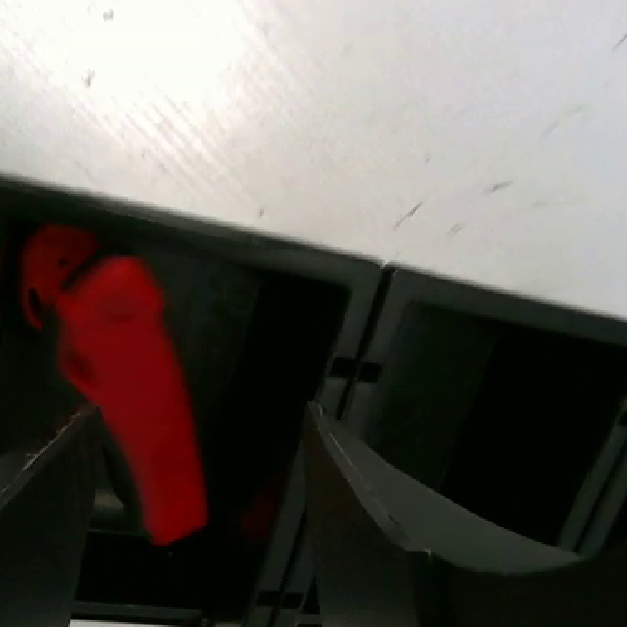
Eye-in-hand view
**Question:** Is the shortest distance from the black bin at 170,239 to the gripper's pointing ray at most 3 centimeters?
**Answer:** yes

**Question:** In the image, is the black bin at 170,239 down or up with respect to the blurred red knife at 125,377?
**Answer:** up

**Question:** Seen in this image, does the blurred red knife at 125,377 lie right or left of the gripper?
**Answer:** left

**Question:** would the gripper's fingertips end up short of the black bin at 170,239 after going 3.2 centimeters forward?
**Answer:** yes

